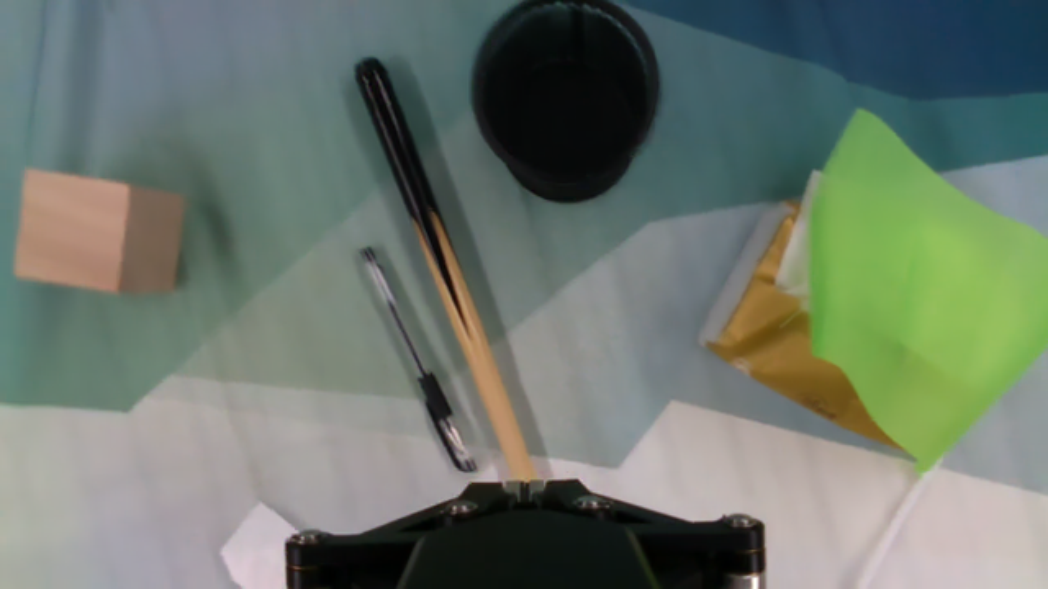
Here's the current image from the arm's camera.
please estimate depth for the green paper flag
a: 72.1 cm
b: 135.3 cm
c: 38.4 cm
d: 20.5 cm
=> c
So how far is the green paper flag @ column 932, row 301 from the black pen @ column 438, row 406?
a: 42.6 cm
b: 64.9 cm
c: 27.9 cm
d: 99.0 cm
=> c
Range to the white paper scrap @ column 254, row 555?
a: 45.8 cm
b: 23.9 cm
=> a
